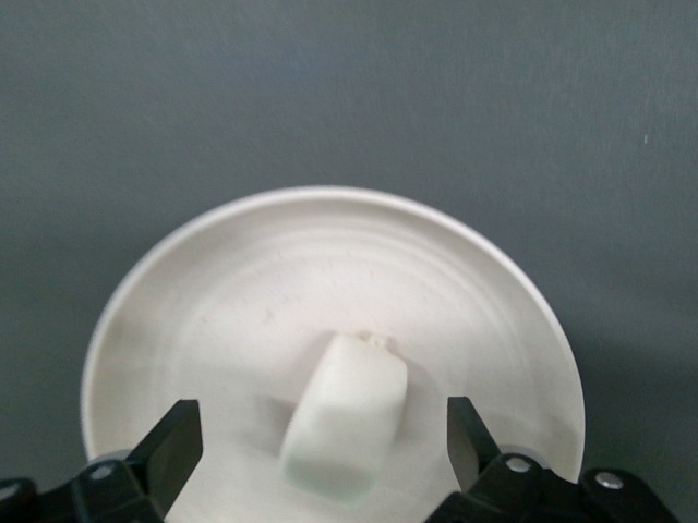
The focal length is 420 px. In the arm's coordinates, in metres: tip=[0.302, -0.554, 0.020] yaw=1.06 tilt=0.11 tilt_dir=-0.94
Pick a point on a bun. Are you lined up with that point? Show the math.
Bun: at (344, 417)
Going straight down, the gripper lands at: (325, 425)
Gap right in the picture ≈ 0.007 m
Gap up in the picture ≈ 0.004 m
Picture right, in the arm's axes = (cos(yaw), sin(yaw)) = (cos(1.06), sin(1.06)) = (0.489, 0.872)
Picture up, in the arm's axes = (-sin(yaw), cos(yaw)) = (-0.872, 0.489)
Move = gap right * picture right + gap up * picture up = 0.007 * (0.489, 0.872) + 0.004 * (-0.872, 0.489) = (0.000, 0.008) m
New position = tip + move = (0.302, -0.554) + (0.000, 0.008) = (0.302, -0.546) m
Length of the move = sqrt(0.000^2 + 0.008^2) = 0.008 m
Lined up (within 0.02 m)? 0.008 < 0.02, so yes
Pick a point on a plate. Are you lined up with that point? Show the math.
Plate: at (218, 284)
Going straight down, the gripper lands at: (325, 425)
Gap right in the picture ≈ -0.048 m
Gap up in the picture ≈ 0.050 m
Picture right, in the arm's axes = (cos(yaw), sin(yaw)) = (cos(1.06), sin(1.06)) = (0.489, 0.872)
Picture up, in the arm's axes = (-sin(yaw), cos(yaw)) = (-0.872, 0.489)
Move = gap right * picture right + gap up * picture up = -0.048 * (0.489, 0.872) + 0.050 * (-0.872, 0.489) = (-0.067, -0.017) m
New position = tip + move = (0.302, -0.554) + (-0.067, -0.017) = (0.235, -0.571) m
Length of the move = sqrt((-0.067)^2 + (-0.017)^2) = 0.069 m
Lined up (within 0.02 m)? 0.069 >= 0.02, so no
